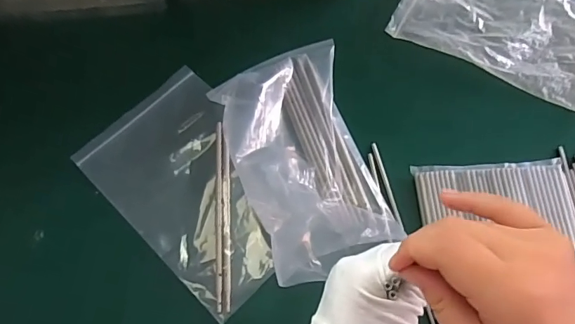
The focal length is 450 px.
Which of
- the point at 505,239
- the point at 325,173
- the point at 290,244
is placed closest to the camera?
the point at 505,239

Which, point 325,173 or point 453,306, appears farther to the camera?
point 325,173

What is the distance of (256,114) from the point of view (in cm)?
55.7

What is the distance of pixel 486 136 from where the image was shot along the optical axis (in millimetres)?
566

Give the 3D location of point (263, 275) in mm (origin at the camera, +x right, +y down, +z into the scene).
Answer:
(-27, 131, 513)

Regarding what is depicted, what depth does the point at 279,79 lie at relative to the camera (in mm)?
589

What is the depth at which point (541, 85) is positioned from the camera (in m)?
0.587

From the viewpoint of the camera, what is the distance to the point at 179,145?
1.923ft

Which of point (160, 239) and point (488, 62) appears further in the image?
point (488, 62)

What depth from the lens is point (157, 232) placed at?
55.1cm

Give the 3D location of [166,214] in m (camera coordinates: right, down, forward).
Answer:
(-0.150, 0.065, 0.558)

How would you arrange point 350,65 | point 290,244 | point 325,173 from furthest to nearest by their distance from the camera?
point 350,65 → point 325,173 → point 290,244

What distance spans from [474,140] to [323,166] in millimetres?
199

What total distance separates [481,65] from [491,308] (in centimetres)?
47.9

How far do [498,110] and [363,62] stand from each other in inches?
7.42

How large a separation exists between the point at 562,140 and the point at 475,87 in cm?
12.7

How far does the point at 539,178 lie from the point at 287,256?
0.326 meters

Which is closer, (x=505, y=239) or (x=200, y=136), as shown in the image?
(x=505, y=239)

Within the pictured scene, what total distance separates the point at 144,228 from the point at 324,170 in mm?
232

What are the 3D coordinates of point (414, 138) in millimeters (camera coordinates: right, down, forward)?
(166, -31, 576)

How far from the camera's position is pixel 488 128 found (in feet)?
1.868

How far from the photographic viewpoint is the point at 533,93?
58.8cm

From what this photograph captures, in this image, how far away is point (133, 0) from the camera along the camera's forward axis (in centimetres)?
66.0
